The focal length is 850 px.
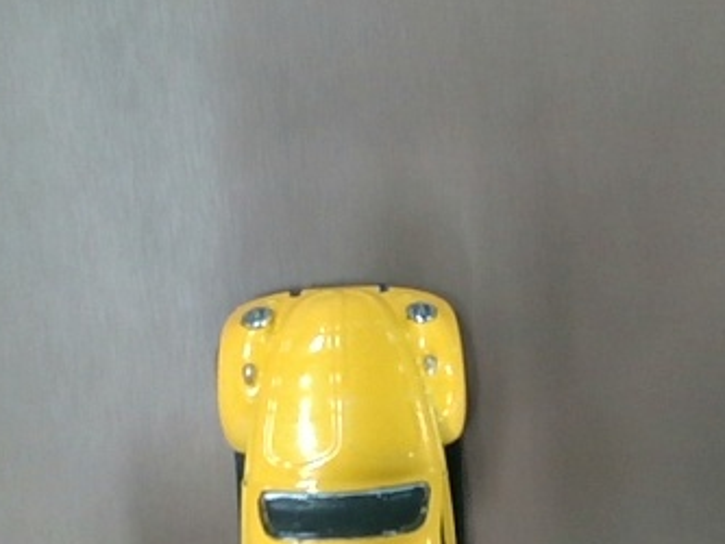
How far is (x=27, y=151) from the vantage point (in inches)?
6.74

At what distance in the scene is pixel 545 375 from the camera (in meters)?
0.174

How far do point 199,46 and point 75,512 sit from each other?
0.321 feet

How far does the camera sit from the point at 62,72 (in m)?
0.171

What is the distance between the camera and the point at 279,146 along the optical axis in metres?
0.171

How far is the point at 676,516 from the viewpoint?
0.574ft

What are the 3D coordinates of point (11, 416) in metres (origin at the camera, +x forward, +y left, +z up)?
(0.173, 0.071, -0.030)

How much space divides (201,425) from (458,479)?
54 mm

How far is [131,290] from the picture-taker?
172mm

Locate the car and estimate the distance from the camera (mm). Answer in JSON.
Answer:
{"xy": [347, 529], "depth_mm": 142}

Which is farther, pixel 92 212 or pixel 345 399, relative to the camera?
pixel 92 212

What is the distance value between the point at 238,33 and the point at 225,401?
7.2cm

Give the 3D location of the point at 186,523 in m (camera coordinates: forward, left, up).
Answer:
(0.174, 0.036, -0.052)

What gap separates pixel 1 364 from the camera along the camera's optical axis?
173mm

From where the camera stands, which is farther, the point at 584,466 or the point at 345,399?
the point at 584,466

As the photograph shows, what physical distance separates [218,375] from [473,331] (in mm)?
52

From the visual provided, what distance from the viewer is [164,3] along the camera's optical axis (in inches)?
6.69
